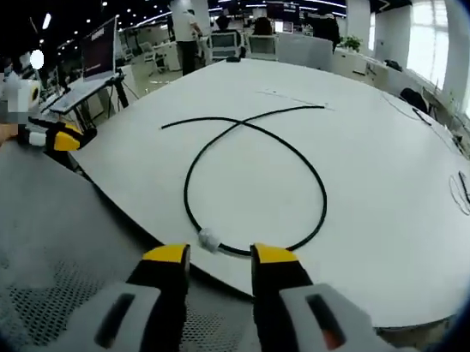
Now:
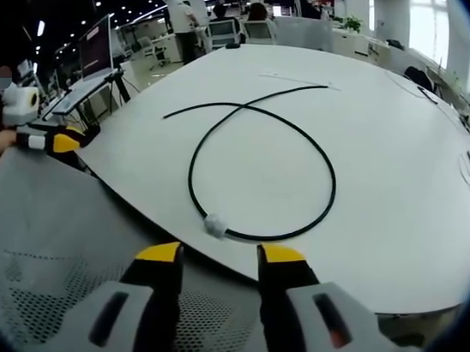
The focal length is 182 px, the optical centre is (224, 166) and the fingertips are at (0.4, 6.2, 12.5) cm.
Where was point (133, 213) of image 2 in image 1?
[126, 221]
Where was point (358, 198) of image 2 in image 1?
[349, 216]
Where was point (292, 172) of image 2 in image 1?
[284, 190]
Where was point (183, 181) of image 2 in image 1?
[179, 193]
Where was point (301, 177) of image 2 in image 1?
[293, 195]
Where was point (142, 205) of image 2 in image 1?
[135, 214]
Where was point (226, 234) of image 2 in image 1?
[219, 248]
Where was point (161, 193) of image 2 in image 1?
[156, 204]
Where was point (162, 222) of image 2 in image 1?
[155, 232]
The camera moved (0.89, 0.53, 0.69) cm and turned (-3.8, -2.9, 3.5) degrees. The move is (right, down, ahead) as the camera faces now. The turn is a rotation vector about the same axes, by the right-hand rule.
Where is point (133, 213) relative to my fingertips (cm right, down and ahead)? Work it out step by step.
Same point in image 1: (126, 221)
Lens distortion: too large to triangulate
Estimated depth ≈ 28.9 cm
Right of the camera ≈ -16.4 cm
Down from the camera ≈ 8.4 cm
Offset = (right, down, depth) − fingertips = (-16.4, 8.4, 28.9) − (0.4, 6.2, 12.5) = (-16.8, 2.2, 16.4) cm
Between the fingers? no
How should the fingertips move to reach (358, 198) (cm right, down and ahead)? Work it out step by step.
Same point in image 1: (349, 216)
Lens distortion: too large to triangulate
Estimated depth ≈ 22.3 cm
Right of the camera ≈ 20.9 cm
Down from the camera ≈ 4.9 cm
Offset = (right, down, depth) − fingertips = (20.9, 4.9, 22.3) − (0.4, 6.2, 12.5) = (20.5, -1.3, 9.8) cm
Between the fingers? no
